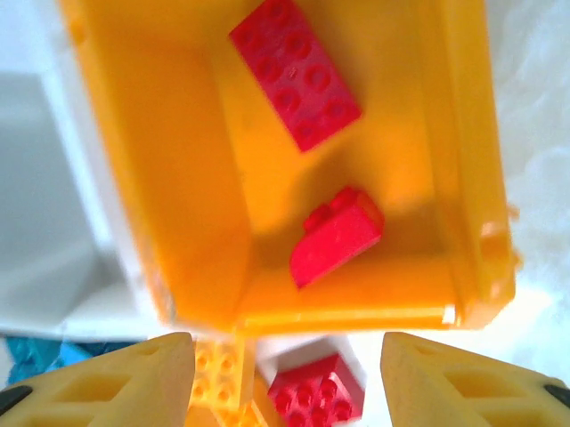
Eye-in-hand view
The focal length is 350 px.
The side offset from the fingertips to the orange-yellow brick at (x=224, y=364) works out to 3 cm to the left.
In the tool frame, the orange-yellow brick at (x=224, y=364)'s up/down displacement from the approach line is 9 cm down.
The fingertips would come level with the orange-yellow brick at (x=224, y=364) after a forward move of 7 cm.
